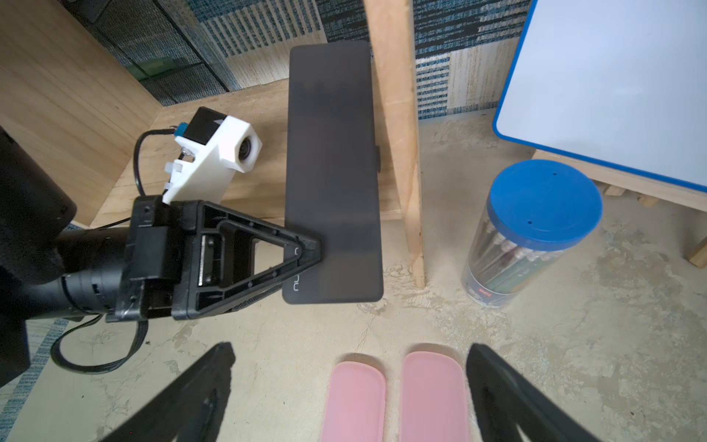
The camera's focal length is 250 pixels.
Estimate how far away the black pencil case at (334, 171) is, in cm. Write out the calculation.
Actual size: about 7.2 cm
Edges: (286, 173), (378, 171)
Size in the image = sqrt((378 - 286)^2 + (173 - 171)^2) = 92 px
Distance from the camera = focal length * actual size / size in the image = 250 * 7.2 / 92 = 19.6 cm
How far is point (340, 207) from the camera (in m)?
0.186
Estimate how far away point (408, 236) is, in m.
0.229
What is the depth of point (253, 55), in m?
0.488
